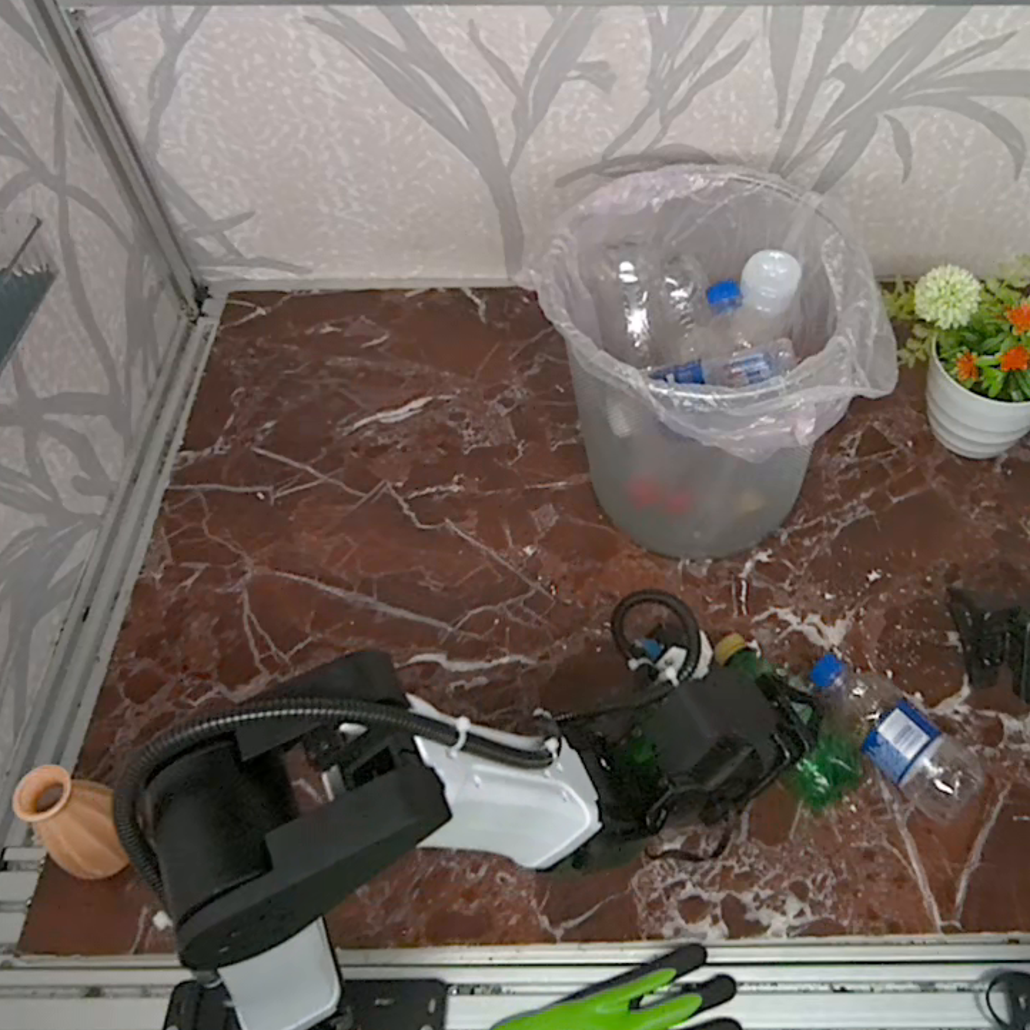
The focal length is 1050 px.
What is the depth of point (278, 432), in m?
1.105
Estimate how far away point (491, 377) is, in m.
1.153
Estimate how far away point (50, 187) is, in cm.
100.7
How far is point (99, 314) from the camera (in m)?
1.096
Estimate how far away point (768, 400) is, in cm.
77.3
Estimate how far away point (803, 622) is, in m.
0.962
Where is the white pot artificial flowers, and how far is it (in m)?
(999, 357), 0.973 m
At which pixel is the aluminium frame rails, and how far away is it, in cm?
(768, 980), 78.4 cm
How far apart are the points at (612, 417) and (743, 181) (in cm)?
24.4
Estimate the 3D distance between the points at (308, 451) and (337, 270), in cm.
26.4
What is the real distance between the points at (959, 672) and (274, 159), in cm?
86.4
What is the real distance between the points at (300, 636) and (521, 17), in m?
0.617
